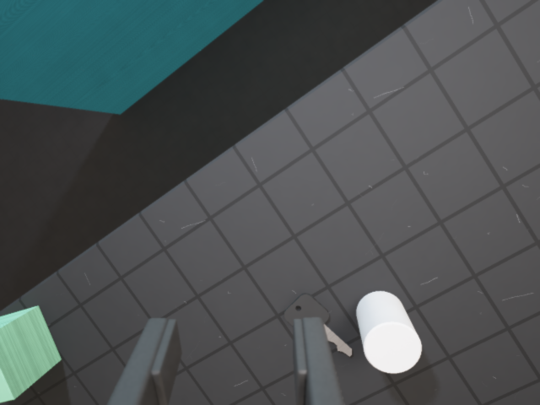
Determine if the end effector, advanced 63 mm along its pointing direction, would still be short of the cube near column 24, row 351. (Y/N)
Y.

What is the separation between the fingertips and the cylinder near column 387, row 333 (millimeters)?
135 mm.

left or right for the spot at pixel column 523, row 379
Right.

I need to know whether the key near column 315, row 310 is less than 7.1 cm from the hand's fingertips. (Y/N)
N.

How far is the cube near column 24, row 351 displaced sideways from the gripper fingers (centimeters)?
16.9 cm to the left.

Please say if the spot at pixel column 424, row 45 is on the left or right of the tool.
Right.

